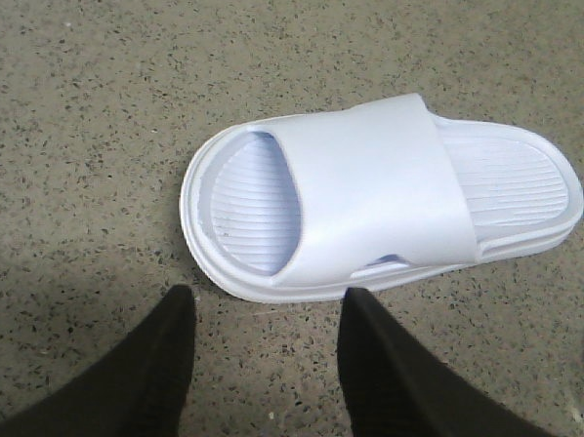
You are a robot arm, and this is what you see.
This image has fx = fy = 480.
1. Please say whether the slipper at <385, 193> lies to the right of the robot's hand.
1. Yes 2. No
1
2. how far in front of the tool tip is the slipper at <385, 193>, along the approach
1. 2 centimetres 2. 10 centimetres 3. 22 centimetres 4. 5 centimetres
2
